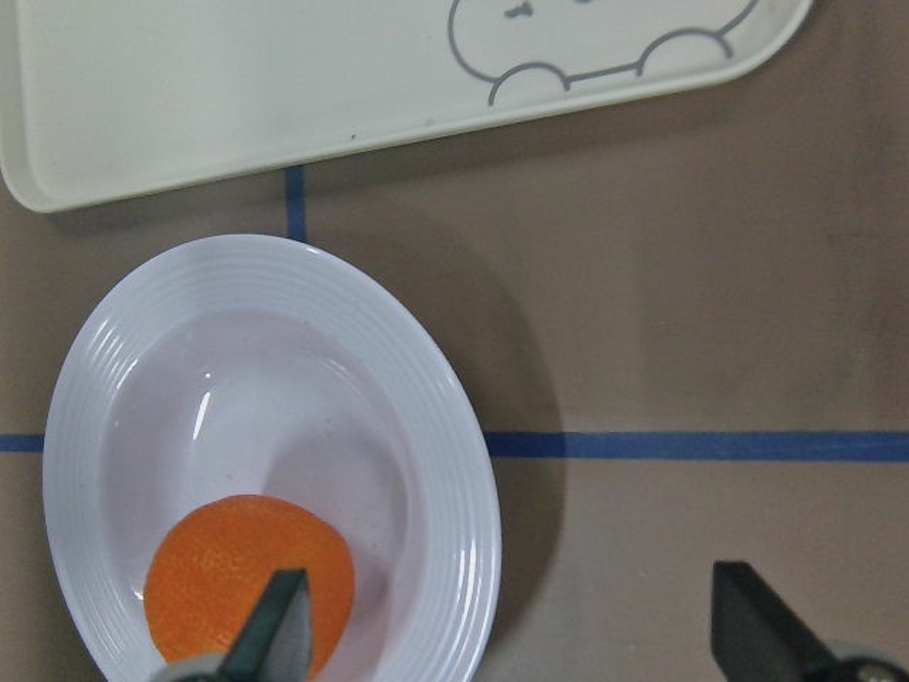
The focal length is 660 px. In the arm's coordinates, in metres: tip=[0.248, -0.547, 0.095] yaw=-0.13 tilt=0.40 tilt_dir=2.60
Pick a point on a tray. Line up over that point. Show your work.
Tray: at (131, 98)
Spot straight below the gripper: (580, 503)
Gap right in the image ≈ -0.211 m
Gap up in the image ≈ 0.185 m
Image right, in the arm's axes = (cos(yaw), sin(yaw)) = (cos(-0.13), sin(-0.13)) = (0.992, -0.130)
Image up, in the arm's axes = (-sin(yaw), cos(yaw)) = (0.130, 0.992)
Move = gap right · image right + gap up · image up = -0.211 · (0.992, -0.130) + 0.185 · (0.130, 0.992) = (-0.185, 0.211) m
Goal = tip + move = (0.248, -0.547) + (-0.185, 0.211) = (0.063, -0.336) m
Length of the move = √((-0.185)² + 0.211²) = 0.281 m
Lined up already (within 0.02 m)? 0.281 ≥ 0.02, so no
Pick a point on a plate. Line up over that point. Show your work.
Plate: at (247, 363)
Spot straight below the gripper: (580, 503)
Gap right in the image ≈ -0.139 m
Gap up in the image ≈ 0.055 m
Image right, in the arm's axes = (cos(yaw), sin(yaw)) = (cos(-0.13), sin(-0.13)) = (0.992, -0.130)
Image up, in the arm's axes = (-sin(yaw), cos(yaw)) = (0.130, 0.992)
Move = gap right · image right + gap up · image up = -0.139 · (0.992, -0.130) + 0.055 · (0.130, 0.992) = (-0.131, 0.073) m
Goal = tip + move = (0.248, -0.547) + (-0.131, 0.073) = (0.117, -0.474) m
Length of the move = √((-0.131)² + 0.073²) = 0.150 m
Lined up already (within 0.02 m)? 0.150 ≥ 0.02, so no
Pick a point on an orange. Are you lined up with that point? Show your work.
Orange: at (216, 560)
Spot straight below the gripper: (580, 503)
Gap right in the image ≈ -0.116 m
Gap up in the image ≈ -0.014 m
Image right, in the arm's axes = (cos(yaw), sin(yaw)) = (cos(-0.13), sin(-0.13)) = (0.992, -0.130)
Image up, in the arm's axes = (-sin(yaw), cos(yaw)) = (0.130, 0.992)
Move = gap right · image right + gap up · image up = -0.116 · (0.992, -0.130) + (-0.014) · (0.130, 0.992) = (-0.117, 0.001) m
Goal = tip + move = (0.248, -0.547) + (-0.117, 0.001) = (0.131, -0.546) m
Length of the move = √((-0.117)² + 0.001²) = 0.117 m
Lined up (within 0.02 m)? 0.117 ≥ 0.02, so no
